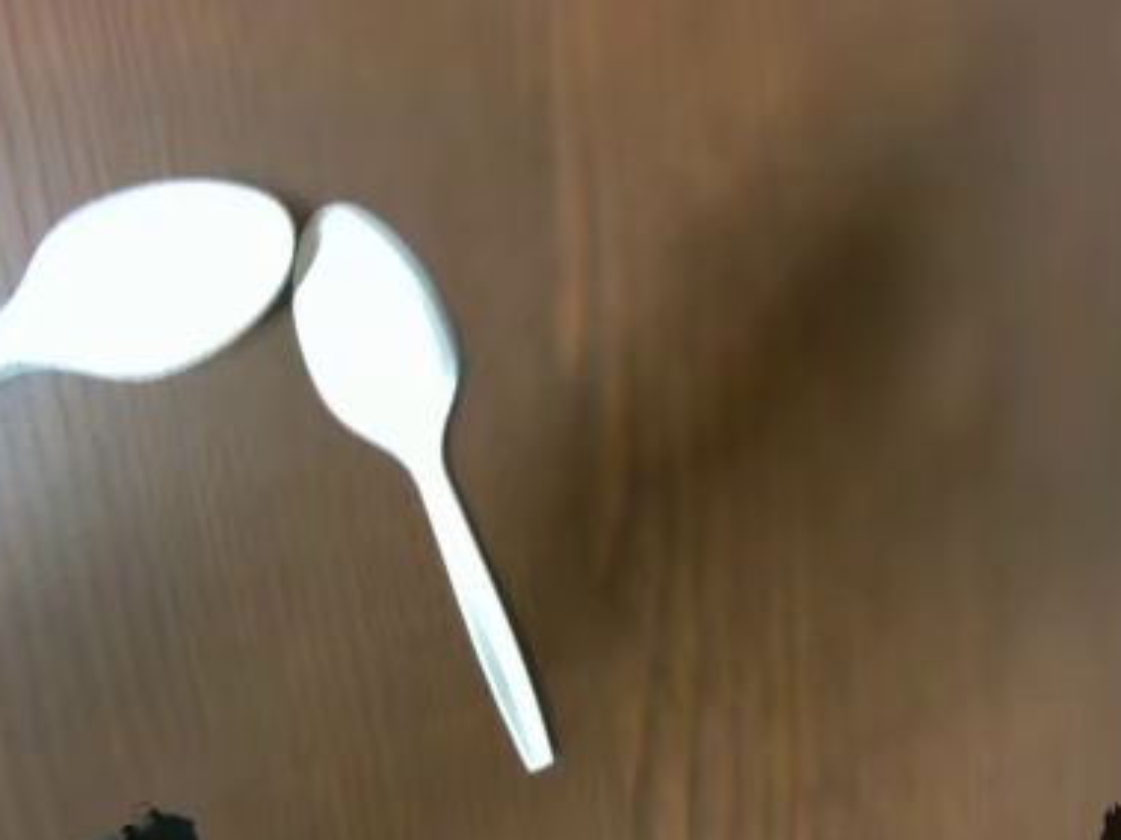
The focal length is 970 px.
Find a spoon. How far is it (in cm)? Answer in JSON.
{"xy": [371, 317], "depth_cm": 25.0}
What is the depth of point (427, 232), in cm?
25.4
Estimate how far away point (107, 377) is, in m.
0.234
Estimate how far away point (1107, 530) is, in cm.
36.5
